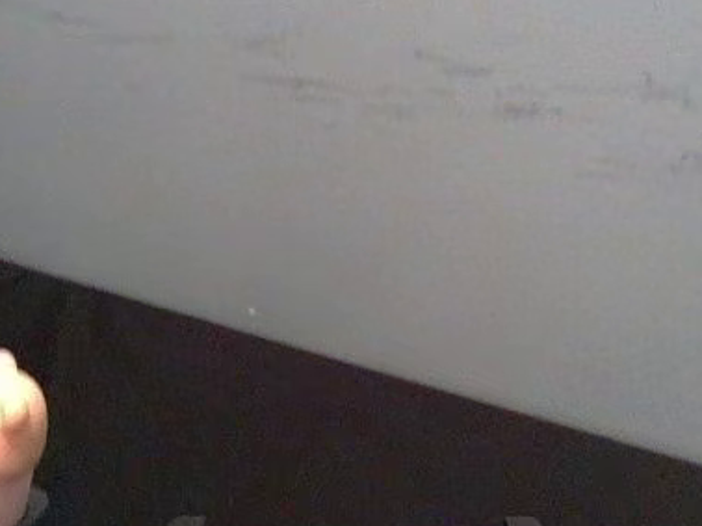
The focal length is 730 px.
**Checking: how far is the point at column 164, row 313 from my camera right now, in inches? No need to be exact. Tell me briefly.**
18 in or so.

**In this picture, how far from the camera is the point at column 275, row 52, in inches? No need to be exact. Tell me briefly.**
16 in.

**How far is the point at column 585, row 287 from me, looking through this camera, in inches? No need to be exact. Answer in a sentence.**
It's 15 in away.

**Depth of the point at column 164, row 463 from the viewer, in inches? No need to be exact. Tell me briefly.**
Roughly 14 in from the viewpoint.

